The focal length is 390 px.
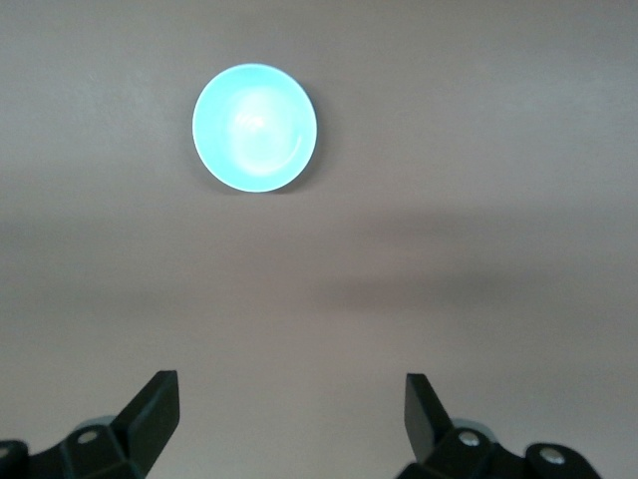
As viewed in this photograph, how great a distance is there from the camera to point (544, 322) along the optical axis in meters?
0.471

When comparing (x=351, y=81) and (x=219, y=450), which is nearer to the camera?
(x=351, y=81)

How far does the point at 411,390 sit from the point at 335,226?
0.311 m

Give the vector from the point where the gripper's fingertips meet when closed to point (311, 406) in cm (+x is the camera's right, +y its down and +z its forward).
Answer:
(-0.2, 15.1, 32.6)

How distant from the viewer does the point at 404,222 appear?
441 millimetres

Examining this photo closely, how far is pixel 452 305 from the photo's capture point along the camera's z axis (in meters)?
0.464

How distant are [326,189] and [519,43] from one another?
0.836 ft

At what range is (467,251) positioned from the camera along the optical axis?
45.0 centimetres

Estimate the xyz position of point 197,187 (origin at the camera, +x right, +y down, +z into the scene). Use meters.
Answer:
(-0.138, -0.060, 0.430)

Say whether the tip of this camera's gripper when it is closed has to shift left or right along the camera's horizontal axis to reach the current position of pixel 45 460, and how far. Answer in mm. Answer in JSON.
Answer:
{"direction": "left", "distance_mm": 64}

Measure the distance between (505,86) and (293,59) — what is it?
0.229 m

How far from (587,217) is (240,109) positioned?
0.411 m

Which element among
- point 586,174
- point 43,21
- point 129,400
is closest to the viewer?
point 43,21

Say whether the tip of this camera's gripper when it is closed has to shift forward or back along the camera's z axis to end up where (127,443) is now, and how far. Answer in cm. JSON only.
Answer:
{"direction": "back", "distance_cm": 5.2}

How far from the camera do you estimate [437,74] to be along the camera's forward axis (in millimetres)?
408

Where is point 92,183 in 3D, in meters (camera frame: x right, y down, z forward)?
(-0.255, -0.064, 0.426)

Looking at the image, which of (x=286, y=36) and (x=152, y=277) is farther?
(x=152, y=277)

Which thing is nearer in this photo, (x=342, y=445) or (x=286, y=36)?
(x=286, y=36)

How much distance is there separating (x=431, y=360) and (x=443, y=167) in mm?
236

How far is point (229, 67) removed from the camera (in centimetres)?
40.4

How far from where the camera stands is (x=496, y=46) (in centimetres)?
40.3

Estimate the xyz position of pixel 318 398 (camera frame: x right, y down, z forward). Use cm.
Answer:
(-0.4, 20.0, 48.8)

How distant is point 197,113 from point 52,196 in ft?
0.652

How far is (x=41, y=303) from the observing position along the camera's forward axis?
0.454 m

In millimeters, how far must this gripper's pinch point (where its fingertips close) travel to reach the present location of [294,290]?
293

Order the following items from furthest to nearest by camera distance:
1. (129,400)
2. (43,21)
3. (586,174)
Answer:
(129,400), (586,174), (43,21)

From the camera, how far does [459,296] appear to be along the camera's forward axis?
46.2 cm
